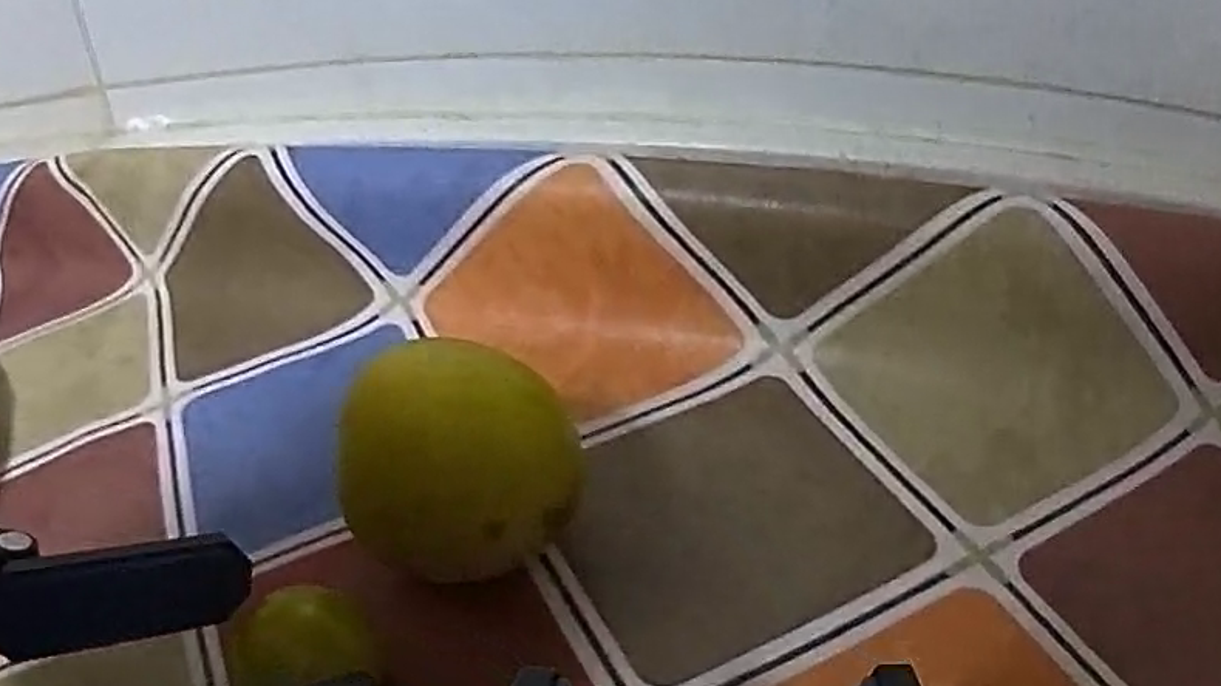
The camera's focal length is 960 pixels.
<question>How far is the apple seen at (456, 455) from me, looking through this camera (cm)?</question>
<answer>About 16.6 cm.</answer>
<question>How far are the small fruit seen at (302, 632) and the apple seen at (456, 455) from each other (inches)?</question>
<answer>About 1.7 in.</answer>
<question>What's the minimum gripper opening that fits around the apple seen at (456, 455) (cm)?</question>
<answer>About 4.8 cm.</answer>
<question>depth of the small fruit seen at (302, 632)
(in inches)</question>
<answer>About 6.1 in.</answer>
